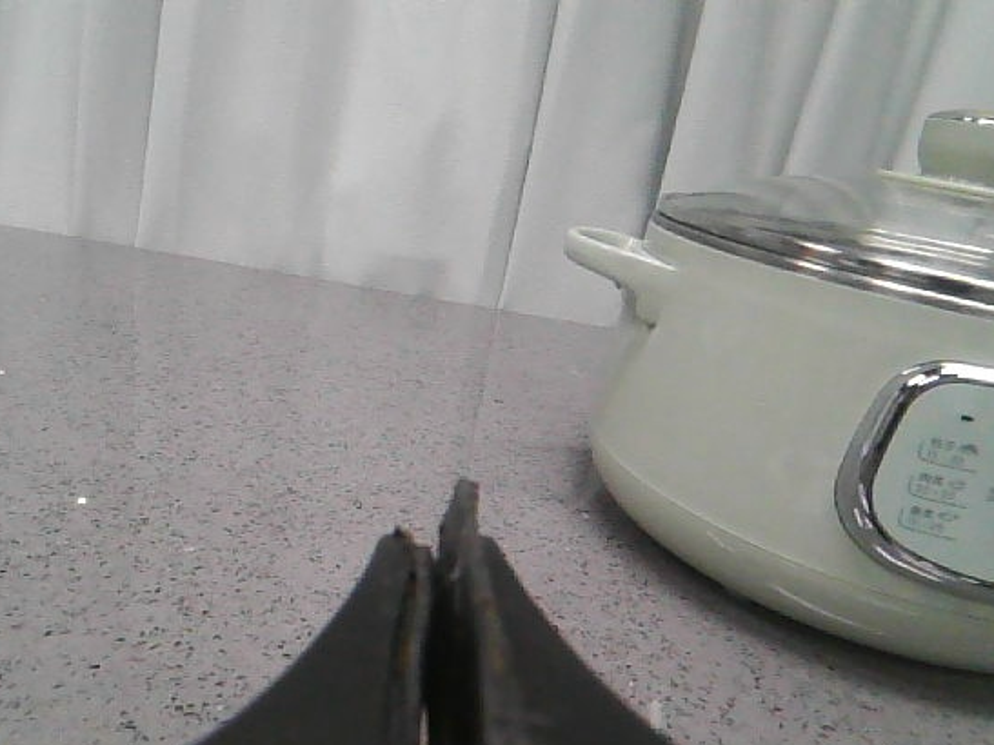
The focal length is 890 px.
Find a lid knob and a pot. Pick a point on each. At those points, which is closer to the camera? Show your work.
Lid knob: at (973, 146), depth ≈ 34.8 cm
Pot: at (811, 422), depth ≈ 30.0 cm
Comparison: 30.0 < 34.8
Closer to the camera: pot
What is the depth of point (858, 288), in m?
0.289
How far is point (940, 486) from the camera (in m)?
0.279
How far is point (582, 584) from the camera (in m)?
0.343
